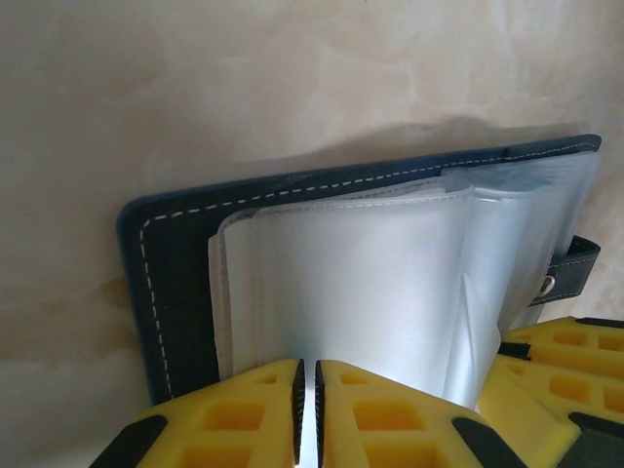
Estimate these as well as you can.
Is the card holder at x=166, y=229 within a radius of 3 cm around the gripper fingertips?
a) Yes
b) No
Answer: b
